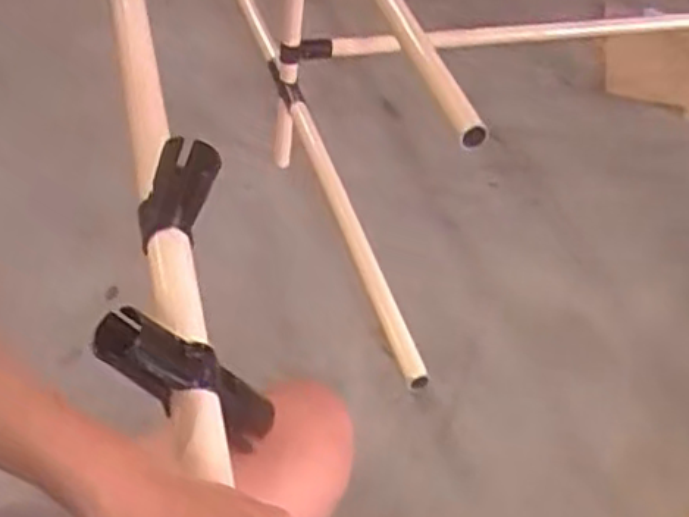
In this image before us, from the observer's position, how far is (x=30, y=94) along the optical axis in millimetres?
1618

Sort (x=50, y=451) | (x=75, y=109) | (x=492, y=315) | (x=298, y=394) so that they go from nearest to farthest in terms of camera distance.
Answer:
1. (x=50, y=451)
2. (x=298, y=394)
3. (x=492, y=315)
4. (x=75, y=109)

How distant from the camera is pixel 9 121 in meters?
1.604

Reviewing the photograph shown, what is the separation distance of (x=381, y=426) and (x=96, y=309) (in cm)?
46.9

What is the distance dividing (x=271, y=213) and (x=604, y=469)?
2.021 feet

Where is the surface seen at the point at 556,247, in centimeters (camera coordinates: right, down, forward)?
(33.8, -1.8, 149.1)

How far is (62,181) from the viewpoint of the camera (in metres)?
1.502

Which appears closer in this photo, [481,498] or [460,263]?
[481,498]

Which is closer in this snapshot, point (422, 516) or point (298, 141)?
point (422, 516)

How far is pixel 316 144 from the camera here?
4.372 feet

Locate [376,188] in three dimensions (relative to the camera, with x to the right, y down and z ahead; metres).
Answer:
(0.050, -0.109, 1.459)

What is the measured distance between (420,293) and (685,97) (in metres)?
0.810

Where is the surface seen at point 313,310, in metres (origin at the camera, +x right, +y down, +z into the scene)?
(-0.042, 0.070, 1.263)

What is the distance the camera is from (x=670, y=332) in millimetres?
1412

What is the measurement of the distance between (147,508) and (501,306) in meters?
1.018

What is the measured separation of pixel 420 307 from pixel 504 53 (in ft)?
1.823

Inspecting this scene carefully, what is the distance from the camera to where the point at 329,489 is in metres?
0.614

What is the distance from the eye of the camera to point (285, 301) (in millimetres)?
1333

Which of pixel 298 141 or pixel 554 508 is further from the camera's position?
pixel 298 141

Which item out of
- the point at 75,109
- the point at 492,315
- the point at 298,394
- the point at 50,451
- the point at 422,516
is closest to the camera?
the point at 50,451

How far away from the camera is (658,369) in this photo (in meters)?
1.351

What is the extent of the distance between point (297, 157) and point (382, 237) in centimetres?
18.9

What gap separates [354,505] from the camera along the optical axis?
108.6 cm
